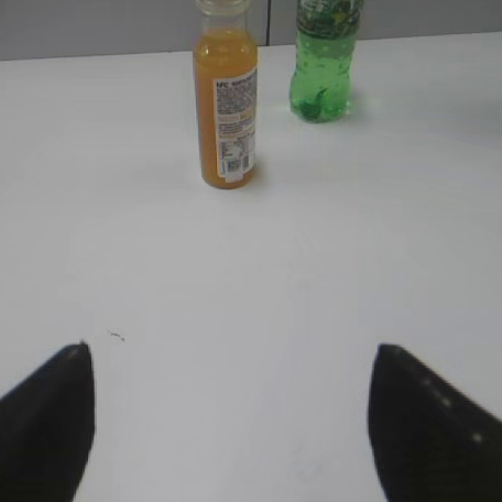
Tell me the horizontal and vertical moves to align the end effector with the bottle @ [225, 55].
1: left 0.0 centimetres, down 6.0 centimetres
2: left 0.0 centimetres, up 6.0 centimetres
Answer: 2: left 0.0 centimetres, up 6.0 centimetres
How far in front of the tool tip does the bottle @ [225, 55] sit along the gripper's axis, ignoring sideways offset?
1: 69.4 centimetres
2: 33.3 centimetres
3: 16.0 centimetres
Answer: 2: 33.3 centimetres
